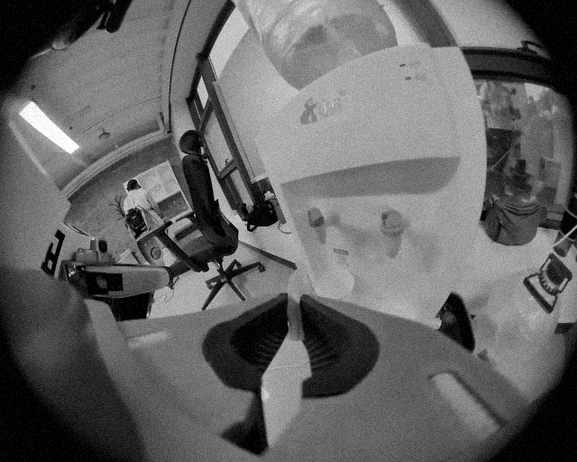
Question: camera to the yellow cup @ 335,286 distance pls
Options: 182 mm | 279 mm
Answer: 279 mm

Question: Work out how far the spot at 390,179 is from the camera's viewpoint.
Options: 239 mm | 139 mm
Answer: 139 mm

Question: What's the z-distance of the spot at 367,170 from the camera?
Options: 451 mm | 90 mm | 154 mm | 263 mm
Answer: 154 mm

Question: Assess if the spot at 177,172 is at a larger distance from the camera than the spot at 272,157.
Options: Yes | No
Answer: Yes

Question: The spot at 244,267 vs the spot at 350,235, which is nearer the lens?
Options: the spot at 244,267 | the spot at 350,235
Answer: the spot at 350,235

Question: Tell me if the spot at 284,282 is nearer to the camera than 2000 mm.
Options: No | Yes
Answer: Yes

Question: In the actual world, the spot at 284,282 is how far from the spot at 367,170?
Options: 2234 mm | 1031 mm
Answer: 1031 mm

